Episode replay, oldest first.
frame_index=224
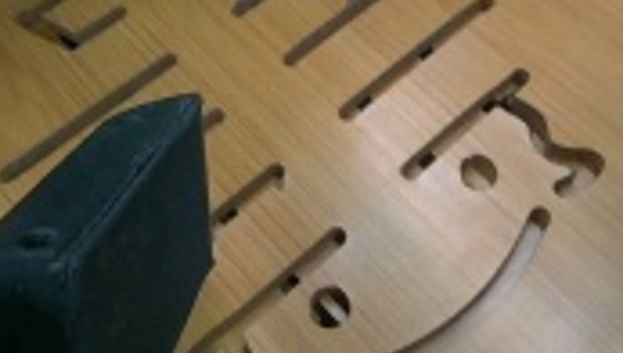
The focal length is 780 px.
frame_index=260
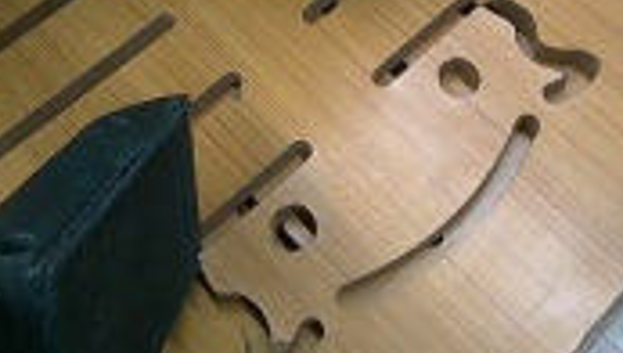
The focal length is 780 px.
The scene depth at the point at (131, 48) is 11.9 centimetres.
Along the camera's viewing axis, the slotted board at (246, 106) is 11.4 centimetres out.
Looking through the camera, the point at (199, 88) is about 11.6 centimetres away.
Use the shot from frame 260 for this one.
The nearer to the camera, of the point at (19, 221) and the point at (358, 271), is the point at (19, 221).
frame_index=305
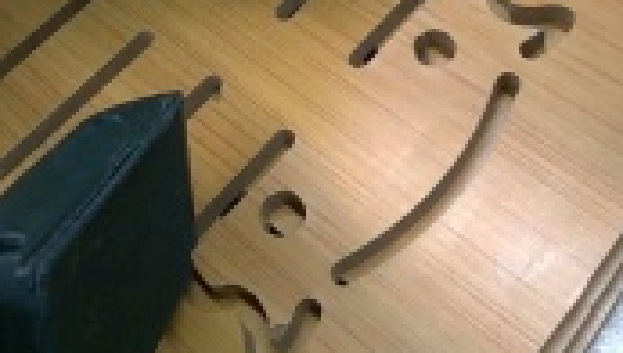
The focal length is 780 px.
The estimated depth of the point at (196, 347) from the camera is 9.2 centimetres.
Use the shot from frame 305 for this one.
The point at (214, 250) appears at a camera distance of 9.4 centimetres.
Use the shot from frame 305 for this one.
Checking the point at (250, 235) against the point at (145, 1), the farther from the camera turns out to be the point at (145, 1).
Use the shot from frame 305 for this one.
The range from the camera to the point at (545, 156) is 9.9 centimetres.
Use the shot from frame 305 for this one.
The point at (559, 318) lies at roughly 9.1 centimetres from the camera.
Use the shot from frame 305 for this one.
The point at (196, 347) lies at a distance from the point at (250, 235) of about 1.4 centimetres.
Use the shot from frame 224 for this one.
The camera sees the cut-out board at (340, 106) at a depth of 13.3 centimetres.
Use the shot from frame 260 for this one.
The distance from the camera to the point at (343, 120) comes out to 11.1 centimetres.
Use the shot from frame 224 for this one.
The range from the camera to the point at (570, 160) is 12.6 centimetres.
